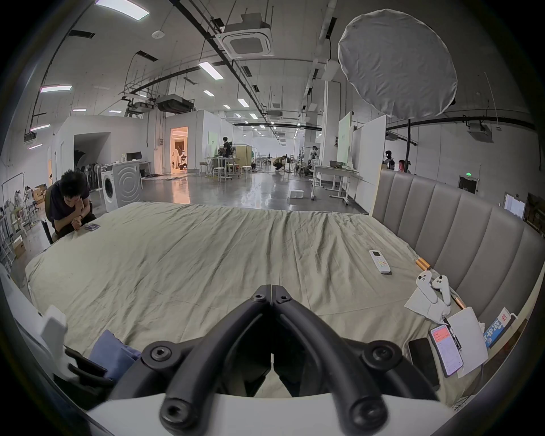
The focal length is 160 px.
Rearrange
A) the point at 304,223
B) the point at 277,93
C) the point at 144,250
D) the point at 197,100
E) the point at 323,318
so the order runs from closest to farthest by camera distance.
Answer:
the point at 323,318, the point at 144,250, the point at 304,223, the point at 197,100, the point at 277,93

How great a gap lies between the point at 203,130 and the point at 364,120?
7122 millimetres

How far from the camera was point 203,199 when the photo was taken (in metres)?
3.129

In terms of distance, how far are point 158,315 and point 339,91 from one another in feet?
23.469

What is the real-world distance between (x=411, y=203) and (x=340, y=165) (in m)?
3.042

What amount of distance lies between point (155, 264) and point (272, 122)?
25.791ft

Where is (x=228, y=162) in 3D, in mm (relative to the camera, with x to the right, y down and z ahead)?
(-1698, -2106, 5751)

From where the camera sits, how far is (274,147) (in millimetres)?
6969

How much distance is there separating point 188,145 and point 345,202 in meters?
6.896

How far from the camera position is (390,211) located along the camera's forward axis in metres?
0.798

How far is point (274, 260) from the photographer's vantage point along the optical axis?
21.05 inches

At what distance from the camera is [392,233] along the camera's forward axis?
0.746 meters

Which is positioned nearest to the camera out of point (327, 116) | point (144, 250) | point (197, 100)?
point (144, 250)

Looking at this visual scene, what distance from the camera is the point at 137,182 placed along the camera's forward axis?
6.862ft

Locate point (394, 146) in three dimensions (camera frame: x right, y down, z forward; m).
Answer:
(6.722, -3.964, 6.686)

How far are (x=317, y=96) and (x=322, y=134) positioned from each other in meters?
2.163

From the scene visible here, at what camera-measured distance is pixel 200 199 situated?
10.232 ft

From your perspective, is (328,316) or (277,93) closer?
(328,316)

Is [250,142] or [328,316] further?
[250,142]

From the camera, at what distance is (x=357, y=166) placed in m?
3.224

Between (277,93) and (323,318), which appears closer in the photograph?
(323,318)

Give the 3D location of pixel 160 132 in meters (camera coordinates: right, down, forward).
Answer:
(-5.258, -3.981, 5.635)

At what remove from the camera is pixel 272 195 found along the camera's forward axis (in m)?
3.559
